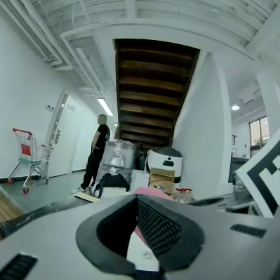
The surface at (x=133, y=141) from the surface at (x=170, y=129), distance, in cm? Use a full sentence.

The actual distance between the surface at (x=133, y=141) and the surface at (x=170, y=129) is close to 97.2 centimetres.

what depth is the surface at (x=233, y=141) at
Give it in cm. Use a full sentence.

The surface at (x=233, y=141) appears at a camera distance of 515.3 centimetres.

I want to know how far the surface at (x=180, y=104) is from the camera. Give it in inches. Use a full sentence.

From where the picture was taken, the surface at (x=180, y=104) is about 73.3 inches away.

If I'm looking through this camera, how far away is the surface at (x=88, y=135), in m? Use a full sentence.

Measured from the camera, the surface at (x=88, y=135) is 3.458 metres away.

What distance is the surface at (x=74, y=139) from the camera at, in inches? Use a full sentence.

The surface at (x=74, y=139) sits 105.2 inches from the camera.

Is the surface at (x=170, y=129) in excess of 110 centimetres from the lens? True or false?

true

